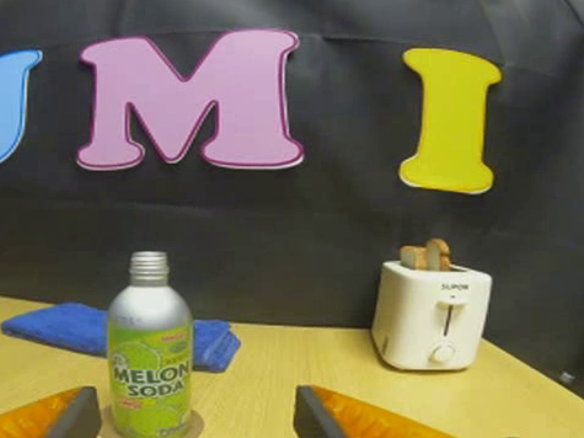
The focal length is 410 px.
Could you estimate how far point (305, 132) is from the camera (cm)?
65.8 centimeters
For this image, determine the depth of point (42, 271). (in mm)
667 millimeters
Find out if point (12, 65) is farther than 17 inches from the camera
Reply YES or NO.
YES
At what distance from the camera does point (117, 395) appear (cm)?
26.9 centimeters
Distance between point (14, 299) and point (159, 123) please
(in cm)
50.8 centimeters
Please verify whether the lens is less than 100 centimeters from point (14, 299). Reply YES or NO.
YES
